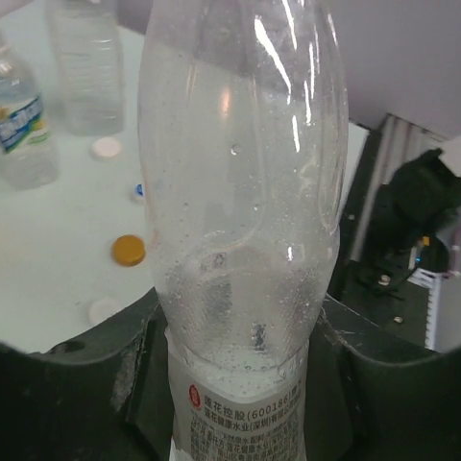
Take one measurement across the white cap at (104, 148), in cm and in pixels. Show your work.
True size: about 4.1 cm
Opposite edges: (91, 148), (121, 148)
Size in the image = 121 - 91 = 30 px
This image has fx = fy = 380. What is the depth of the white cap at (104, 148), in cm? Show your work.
Depth = focal length * true size / size in the image = 380 * 4.1 / 30 = 51.9 cm
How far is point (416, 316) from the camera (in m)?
0.486
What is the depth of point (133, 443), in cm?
7.8
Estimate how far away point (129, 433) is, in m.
0.074
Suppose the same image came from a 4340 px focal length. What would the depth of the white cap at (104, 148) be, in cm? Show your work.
Depth = focal length * true size / size in the image = 4340 * 4.1 / 30 = 593.1 cm
